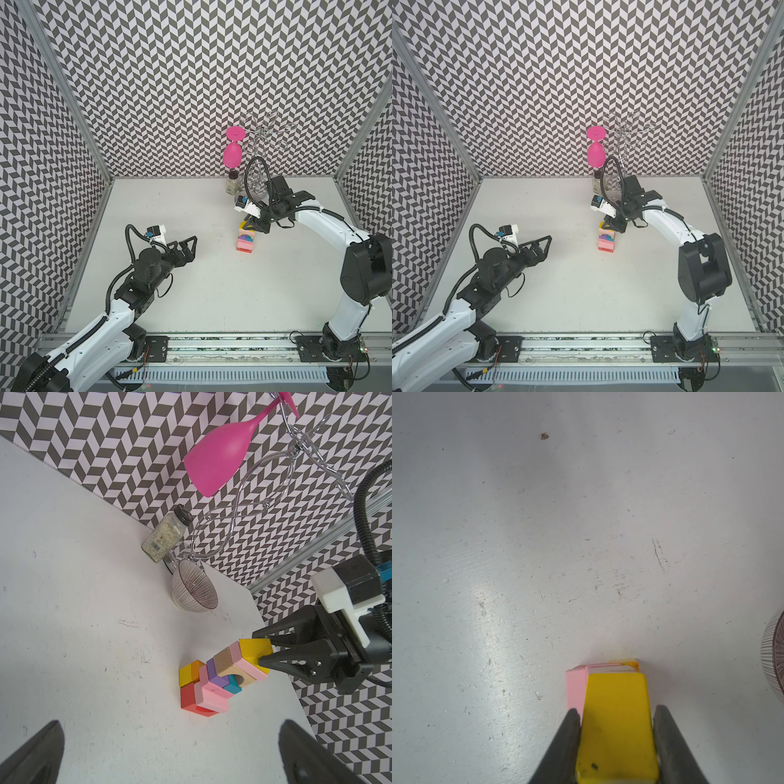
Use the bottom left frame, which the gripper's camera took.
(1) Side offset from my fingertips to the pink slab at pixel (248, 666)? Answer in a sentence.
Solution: Seen from the wrist camera, the pink slab at pixel (248, 666) is offset from the fingertips by 11.0 cm right.
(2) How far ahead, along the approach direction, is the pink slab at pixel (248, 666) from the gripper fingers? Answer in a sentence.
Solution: The forward offset of the pink slab at pixel (248, 666) from the gripper's fingertips along the gripper's pointing direction is 16.7 cm.
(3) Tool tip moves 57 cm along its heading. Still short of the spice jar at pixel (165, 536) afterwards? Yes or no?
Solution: No
